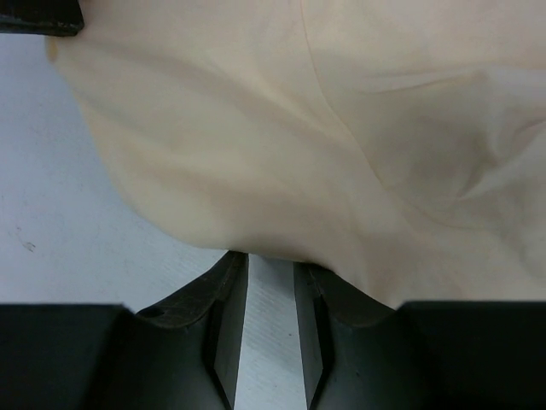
(1) How far do I shift left or right to line up with the cloth @ <361, 138>?
Solution: 0.037 meters to the right
(2) how far do the fingers have to go forward to get to the cloth @ <361, 138>
Solution: About 0.018 meters
